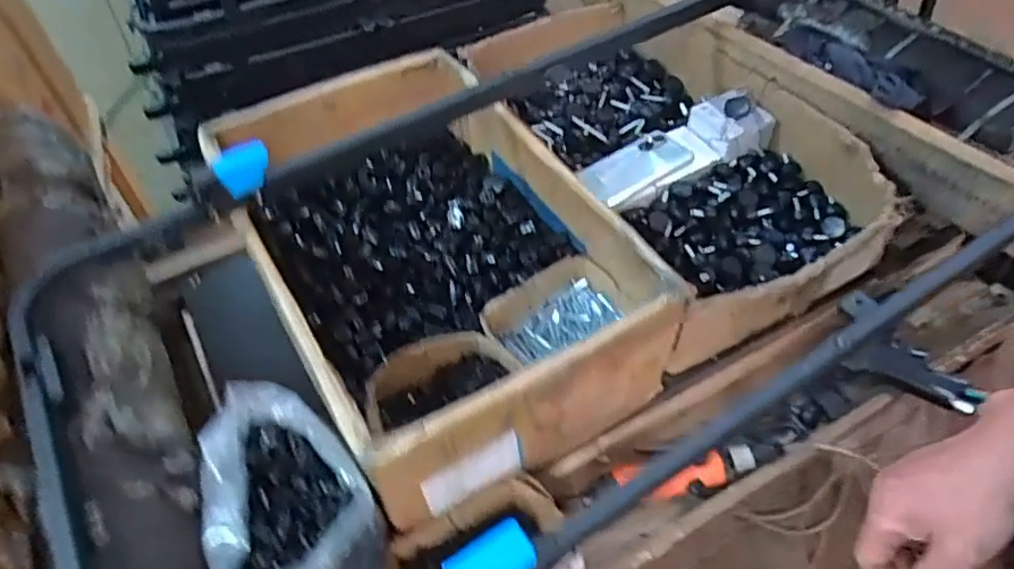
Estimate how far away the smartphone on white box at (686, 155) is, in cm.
89.9
